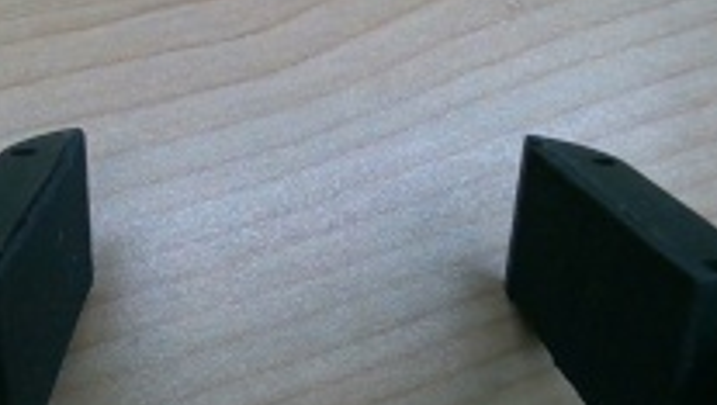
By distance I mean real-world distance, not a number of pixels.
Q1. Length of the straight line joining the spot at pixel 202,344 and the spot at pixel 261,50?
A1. around 5 cm

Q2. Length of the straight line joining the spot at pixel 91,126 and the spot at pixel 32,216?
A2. around 5 cm

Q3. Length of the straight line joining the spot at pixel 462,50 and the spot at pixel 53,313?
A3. around 8 cm

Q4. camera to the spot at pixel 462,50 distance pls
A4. around 13 cm

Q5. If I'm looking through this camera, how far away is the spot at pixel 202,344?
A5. around 10 cm

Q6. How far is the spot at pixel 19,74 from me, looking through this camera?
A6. around 12 cm

